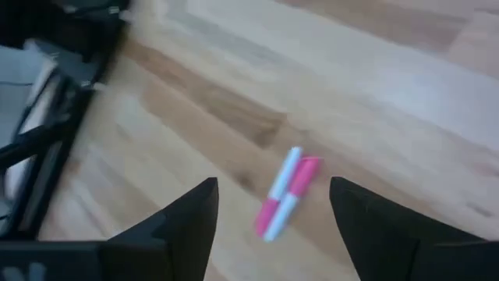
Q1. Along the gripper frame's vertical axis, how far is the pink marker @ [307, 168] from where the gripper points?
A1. down by 4.1 cm

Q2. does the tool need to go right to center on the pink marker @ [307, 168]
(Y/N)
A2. Y

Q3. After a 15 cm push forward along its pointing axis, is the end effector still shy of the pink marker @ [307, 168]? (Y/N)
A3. N

